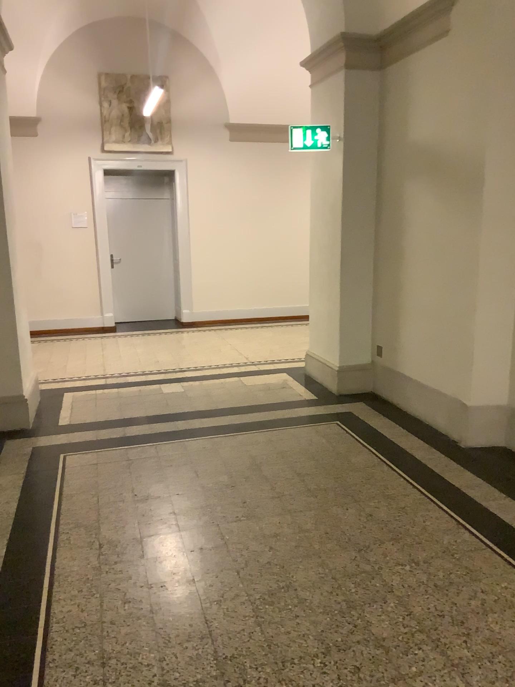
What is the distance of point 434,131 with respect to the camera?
4098 mm

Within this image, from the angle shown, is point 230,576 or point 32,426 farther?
point 32,426

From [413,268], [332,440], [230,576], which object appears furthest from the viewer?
[413,268]

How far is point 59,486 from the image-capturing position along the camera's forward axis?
11.2 feet

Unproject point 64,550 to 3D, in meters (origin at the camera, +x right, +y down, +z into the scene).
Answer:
(-0.92, 1.03, 2.75)

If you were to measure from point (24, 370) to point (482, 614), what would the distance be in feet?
11.8

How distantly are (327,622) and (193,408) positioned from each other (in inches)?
108

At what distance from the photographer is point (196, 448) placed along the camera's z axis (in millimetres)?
3998

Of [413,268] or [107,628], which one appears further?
[413,268]

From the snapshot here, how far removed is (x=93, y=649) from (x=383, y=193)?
4.01 m

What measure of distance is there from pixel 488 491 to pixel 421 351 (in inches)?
57.5

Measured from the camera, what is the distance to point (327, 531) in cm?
291

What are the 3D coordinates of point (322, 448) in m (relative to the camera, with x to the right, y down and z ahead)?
(0.46, 0.78, 3.98)

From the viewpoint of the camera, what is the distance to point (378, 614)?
7.50 feet

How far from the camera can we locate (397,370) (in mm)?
4871

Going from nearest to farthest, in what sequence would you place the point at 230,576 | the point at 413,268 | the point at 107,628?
the point at 107,628 < the point at 230,576 < the point at 413,268

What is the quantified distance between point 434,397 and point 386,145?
2.14 metres

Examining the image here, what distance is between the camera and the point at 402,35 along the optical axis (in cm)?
448

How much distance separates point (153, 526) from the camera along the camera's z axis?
297 cm

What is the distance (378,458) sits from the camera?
3.78m

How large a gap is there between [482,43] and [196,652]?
3.73 metres

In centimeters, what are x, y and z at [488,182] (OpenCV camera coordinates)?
(145, -96, 358)

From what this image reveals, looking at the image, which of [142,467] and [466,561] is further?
[142,467]
